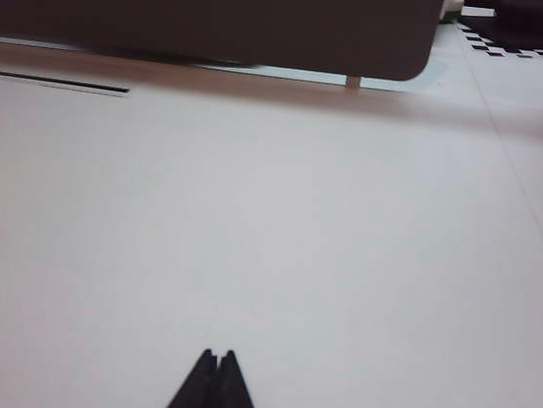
What depth does the camera see the spot at 418,329 at?
Answer: Maybe 33.2 centimeters.
Could you figure out which of the spot at 432,189 and the spot at 321,275 is farther away?
Answer: The spot at 432,189, by depth.
Could you estimate how far the spot at 124,22 is from the camera?
Answer: Looks like 71.3 centimeters.
Which is further off, the spot at 276,140 or the spot at 286,90?
Answer: That's the spot at 286,90.
Compute the norm of the vector from the spot at 470,106 to the spot at 124,22.
Answer: Looks like 55.9 centimeters.
distance from camera to the spot at 470,106?
Answer: The depth is 68.3 centimeters.
